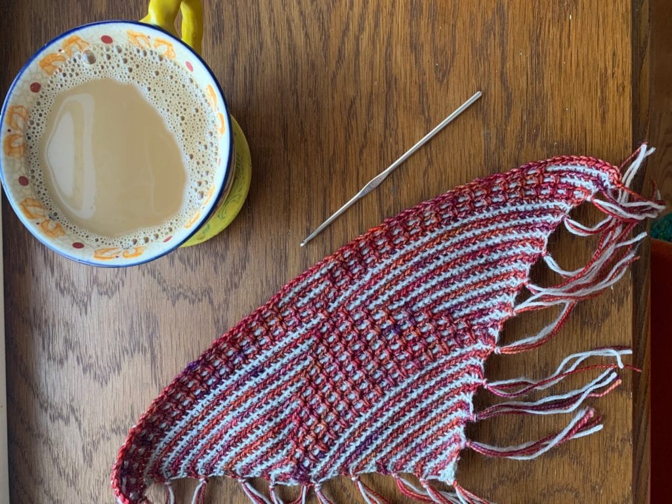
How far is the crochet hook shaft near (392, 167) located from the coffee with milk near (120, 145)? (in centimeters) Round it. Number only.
13
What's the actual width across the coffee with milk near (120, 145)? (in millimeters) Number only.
83
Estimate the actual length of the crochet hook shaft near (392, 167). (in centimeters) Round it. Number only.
12
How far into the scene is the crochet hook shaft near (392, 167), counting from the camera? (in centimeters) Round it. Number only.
42
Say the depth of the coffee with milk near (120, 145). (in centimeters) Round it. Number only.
38
